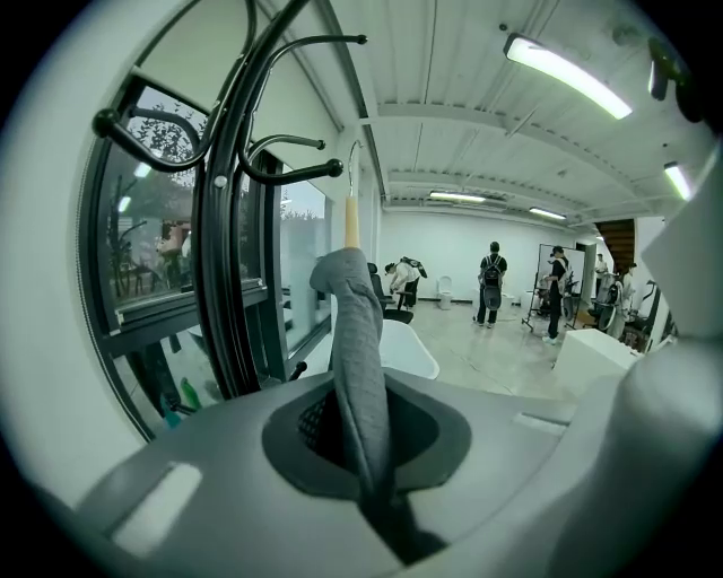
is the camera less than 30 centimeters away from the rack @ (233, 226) Yes.
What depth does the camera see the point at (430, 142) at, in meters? The depth is 1.824 meters.
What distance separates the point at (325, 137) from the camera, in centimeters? The camera is 111.6 centimeters from the point at (325, 137).
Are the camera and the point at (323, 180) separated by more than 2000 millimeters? No.
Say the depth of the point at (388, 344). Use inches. That's 64.2 inches.
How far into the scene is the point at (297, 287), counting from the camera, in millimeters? Approximately 1286 millimeters.
